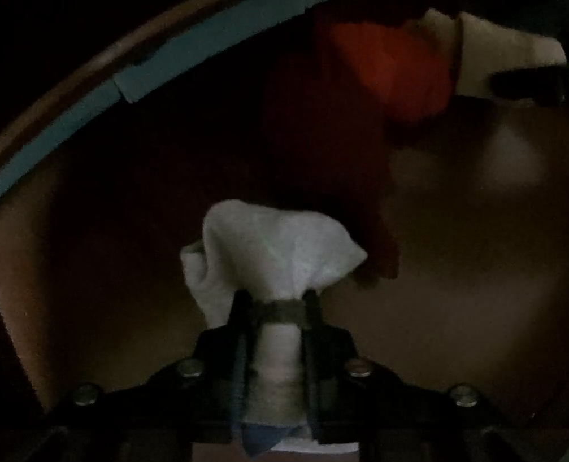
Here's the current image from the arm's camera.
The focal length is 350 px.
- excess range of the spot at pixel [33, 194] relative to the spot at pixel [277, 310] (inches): 2.0
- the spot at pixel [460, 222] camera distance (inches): 5.8
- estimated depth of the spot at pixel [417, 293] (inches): 5.6
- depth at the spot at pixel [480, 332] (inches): 5.4
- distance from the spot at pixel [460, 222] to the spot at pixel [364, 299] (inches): 2.3
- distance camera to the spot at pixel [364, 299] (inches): 5.5
